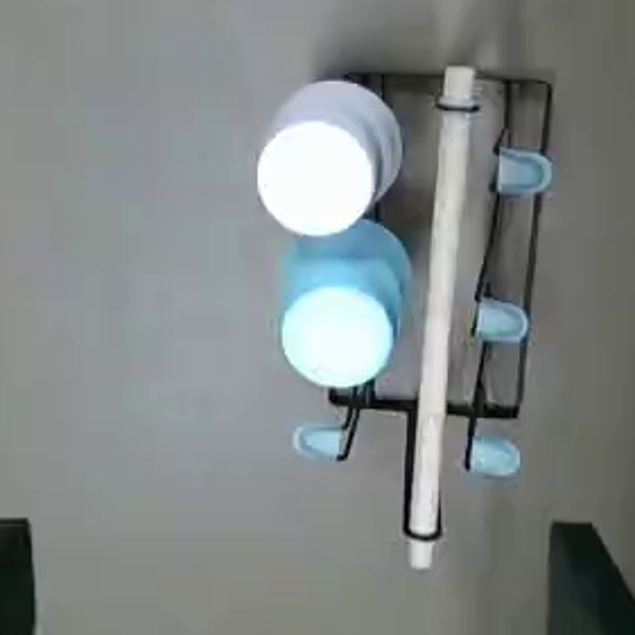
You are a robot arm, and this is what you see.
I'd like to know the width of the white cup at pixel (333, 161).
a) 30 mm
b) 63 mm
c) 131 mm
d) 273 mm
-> b
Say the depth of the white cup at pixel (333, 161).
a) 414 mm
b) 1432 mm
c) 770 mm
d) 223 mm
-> a
